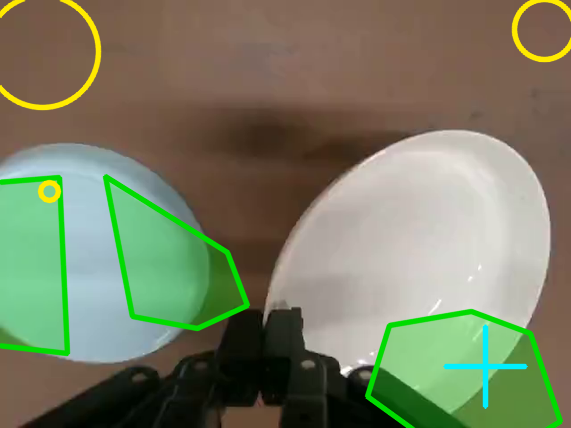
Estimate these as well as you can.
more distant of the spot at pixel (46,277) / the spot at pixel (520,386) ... spot at pixel (520,386)
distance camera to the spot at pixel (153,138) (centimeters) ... 23.6
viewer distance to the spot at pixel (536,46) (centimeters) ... 22.0
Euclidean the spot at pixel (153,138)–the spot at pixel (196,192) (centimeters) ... 4.6
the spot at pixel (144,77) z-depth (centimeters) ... 22.1
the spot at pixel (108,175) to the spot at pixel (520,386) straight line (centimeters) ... 40.0
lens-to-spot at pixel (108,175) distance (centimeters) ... 21.8
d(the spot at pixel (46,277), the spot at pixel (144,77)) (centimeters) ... 15.6
